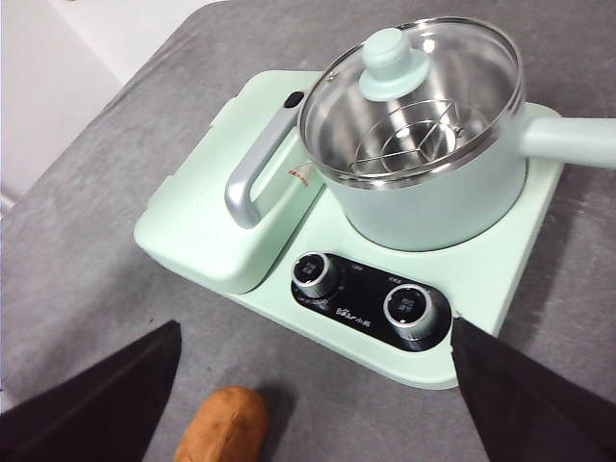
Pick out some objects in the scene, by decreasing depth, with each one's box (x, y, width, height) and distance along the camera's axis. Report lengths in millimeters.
- glass pot lid: [298, 17, 226, 172], 329 mm
- brown potato: [174, 386, 94, 76], 327 mm
- light green electric cooker: [135, 17, 481, 372], 281 mm

